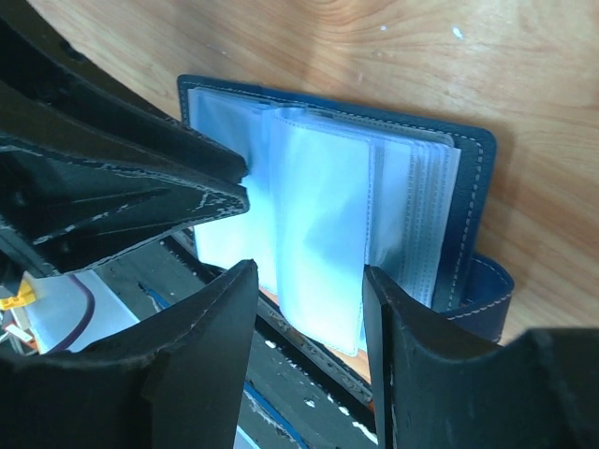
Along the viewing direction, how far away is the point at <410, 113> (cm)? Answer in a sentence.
From where the picture was taken, the point at <410, 113> is about 13.3 centimeters away.
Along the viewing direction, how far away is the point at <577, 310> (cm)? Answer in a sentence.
From where the picture was taken, the point at <577, 310> is about 12.0 centimeters away.
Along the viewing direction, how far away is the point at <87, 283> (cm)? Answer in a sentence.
From where the picture was taken, the point at <87, 283> is about 44.3 centimeters away.
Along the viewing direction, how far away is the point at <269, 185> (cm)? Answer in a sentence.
From where the picture was taken, the point at <269, 185> is about 17.7 centimeters away.
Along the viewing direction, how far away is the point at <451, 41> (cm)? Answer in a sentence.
From where the picture was taken, the point at <451, 41> is about 11.6 centimeters away.
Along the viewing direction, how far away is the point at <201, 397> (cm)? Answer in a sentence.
From where the picture was taken, the point at <201, 397> is about 8.3 centimeters away.
